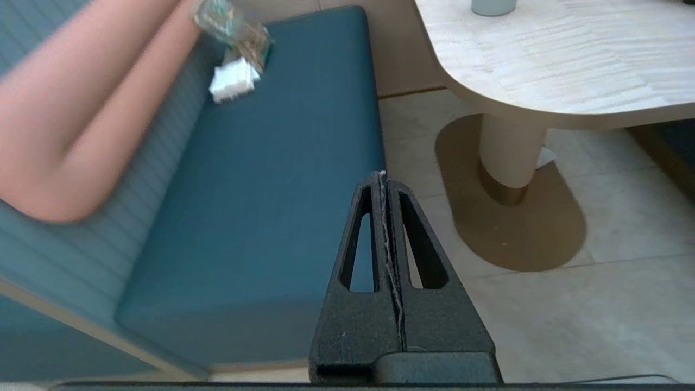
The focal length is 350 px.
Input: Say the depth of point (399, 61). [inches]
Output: About 60.5 in.
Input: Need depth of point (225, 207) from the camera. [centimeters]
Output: About 75.0 cm from the camera.
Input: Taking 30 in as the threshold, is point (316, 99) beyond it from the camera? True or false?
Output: true
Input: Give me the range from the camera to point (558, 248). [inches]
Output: About 41.3 in.
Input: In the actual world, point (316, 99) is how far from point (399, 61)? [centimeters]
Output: They're about 74.4 cm apart.
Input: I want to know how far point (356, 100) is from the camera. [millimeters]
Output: 913 mm from the camera.
